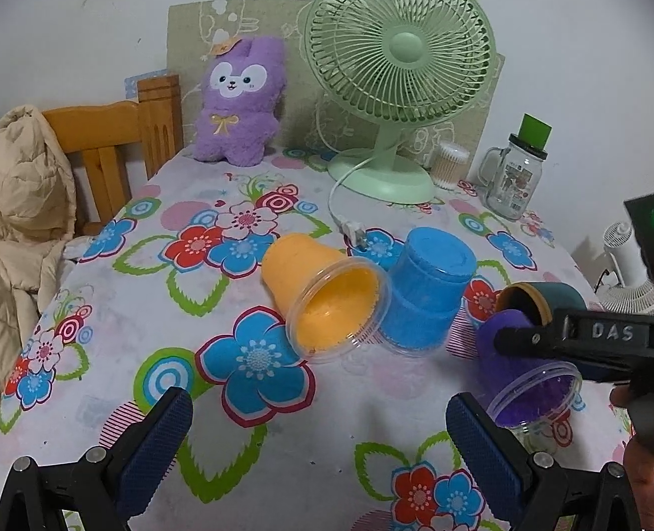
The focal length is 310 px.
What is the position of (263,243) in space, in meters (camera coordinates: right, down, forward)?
(-0.064, -0.023, 0.307)

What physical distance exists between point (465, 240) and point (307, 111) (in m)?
0.346

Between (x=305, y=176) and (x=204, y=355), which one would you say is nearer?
(x=204, y=355)

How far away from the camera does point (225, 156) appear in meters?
0.450

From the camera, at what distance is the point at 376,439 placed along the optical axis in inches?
6.75

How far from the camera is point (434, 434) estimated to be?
0.177m

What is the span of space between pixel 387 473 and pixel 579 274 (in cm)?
47.7

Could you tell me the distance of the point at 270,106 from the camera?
16.81 inches

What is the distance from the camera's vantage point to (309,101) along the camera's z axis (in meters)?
0.490

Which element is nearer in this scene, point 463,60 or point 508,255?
point 463,60

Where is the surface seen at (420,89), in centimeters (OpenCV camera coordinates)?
(10.4, -20.0, 29.4)

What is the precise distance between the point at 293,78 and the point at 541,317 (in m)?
0.501

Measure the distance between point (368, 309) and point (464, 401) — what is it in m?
0.131

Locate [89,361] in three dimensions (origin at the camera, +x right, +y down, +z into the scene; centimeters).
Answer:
(-18.1, 6.7, 17.3)

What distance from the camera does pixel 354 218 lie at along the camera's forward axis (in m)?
0.372

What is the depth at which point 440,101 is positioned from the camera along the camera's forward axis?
12.07 inches

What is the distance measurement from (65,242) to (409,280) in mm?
664

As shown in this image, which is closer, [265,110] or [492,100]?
[265,110]

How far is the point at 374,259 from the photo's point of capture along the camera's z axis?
12.35 inches

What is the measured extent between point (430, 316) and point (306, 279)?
0.089 metres

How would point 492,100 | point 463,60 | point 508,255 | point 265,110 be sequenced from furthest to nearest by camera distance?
point 492,100, point 265,110, point 508,255, point 463,60

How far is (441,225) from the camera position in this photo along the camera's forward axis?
1.302 feet

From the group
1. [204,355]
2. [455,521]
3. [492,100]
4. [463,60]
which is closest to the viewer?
[455,521]
